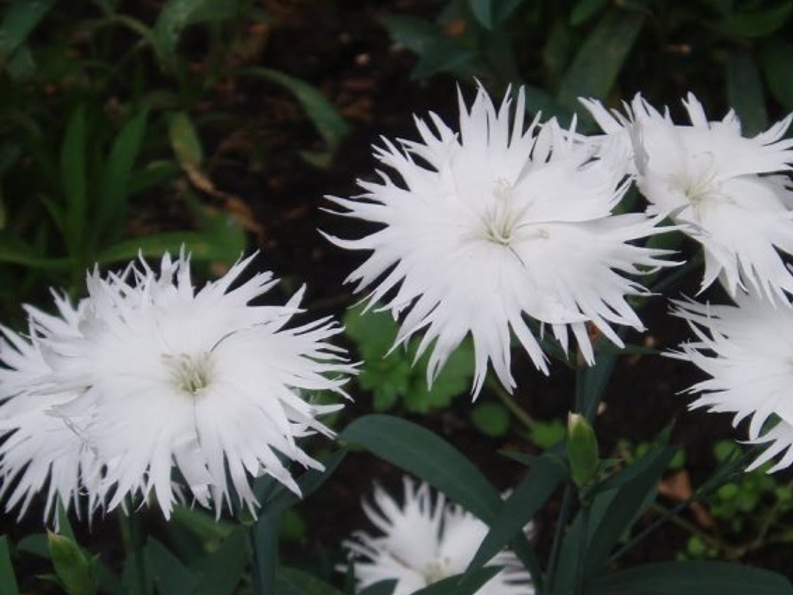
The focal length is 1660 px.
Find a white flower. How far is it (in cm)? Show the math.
Position in the image: (498, 237)
Opposite edges: (330, 198), (664, 263)
Size in the image = √((664 − 330)² + (263 − 198)²) = 340 px
Physical size ≈ 4.3 cm
Depth = focal length × physical size ÷ size in the image = 1660 × 4.3 ÷ 340 = 21.0 cm
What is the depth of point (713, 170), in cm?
21.8
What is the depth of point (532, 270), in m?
0.205
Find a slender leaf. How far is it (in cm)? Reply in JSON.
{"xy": [708, 587], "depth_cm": 23.8}
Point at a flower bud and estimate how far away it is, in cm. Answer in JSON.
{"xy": [581, 451], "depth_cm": 21.4}
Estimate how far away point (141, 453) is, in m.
0.201
